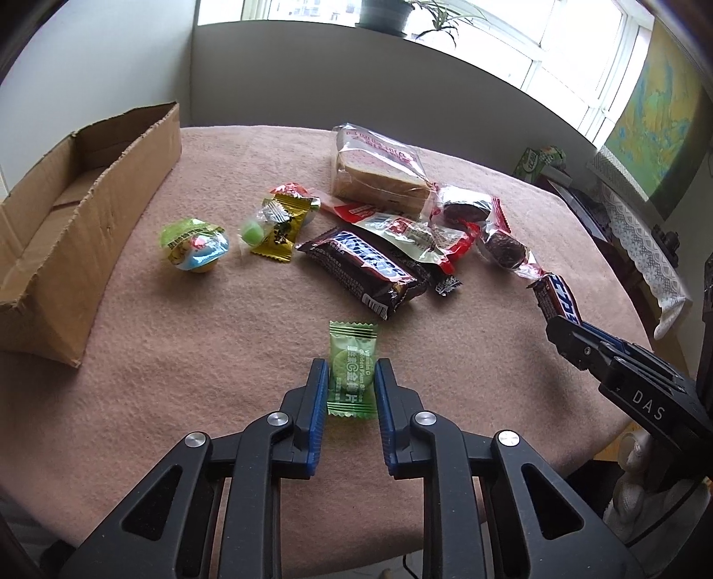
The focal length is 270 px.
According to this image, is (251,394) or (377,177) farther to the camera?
(377,177)

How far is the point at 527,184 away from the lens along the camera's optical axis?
0.395 meters

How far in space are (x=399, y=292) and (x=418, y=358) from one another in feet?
0.125

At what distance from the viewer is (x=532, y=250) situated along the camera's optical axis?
0.255 m

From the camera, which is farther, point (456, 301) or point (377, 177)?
point (377, 177)

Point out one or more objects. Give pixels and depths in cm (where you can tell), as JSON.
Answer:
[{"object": "small green candy packet", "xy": [352, 366], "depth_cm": 11.3}, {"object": "open cardboard box", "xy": [66, 222]}, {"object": "yellow candy", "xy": [283, 226], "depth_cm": 16.7}, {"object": "jelly cup", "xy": [195, 242], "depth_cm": 13.6}, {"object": "pink tablecloth", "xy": [178, 356], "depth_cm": 11.4}, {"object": "red-edged packet", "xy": [409, 231], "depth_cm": 18.9}]

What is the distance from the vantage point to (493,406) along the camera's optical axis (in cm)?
13.4

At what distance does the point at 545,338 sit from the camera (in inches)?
6.92

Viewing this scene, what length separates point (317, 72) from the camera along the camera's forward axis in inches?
21.14

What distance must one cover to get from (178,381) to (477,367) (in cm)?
16.3

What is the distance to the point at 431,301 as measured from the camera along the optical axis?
0.172 metres

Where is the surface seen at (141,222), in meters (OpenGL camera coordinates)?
(-0.164, 0.058, -0.162)

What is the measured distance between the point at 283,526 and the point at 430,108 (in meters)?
0.893

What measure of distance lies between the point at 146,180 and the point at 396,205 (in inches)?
8.23

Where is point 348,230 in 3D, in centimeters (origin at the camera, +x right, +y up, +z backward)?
(-0.2, 4.6, -18.9)

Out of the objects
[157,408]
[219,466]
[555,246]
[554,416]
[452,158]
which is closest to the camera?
[219,466]

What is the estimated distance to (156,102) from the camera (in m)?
0.367

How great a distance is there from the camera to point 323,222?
0.649 ft
